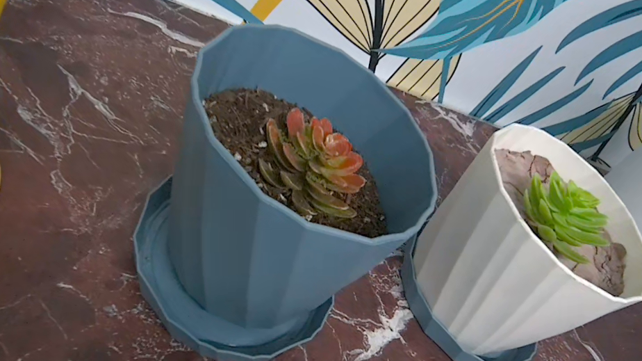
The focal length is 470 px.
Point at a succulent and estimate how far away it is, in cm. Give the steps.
Position in the image: (310, 163)
Edge pixels: (265, 150), (364, 183)
Size in pixels = √((364 - 265)² + (183 - 150)²) = 104 px
True size ≈ 5.8 cm
Depth = focal length · true size / size in pixels = 470 · 5.8 / 104 = 26.2 cm
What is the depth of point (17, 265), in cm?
25.6
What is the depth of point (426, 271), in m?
0.357
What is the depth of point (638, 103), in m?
0.689
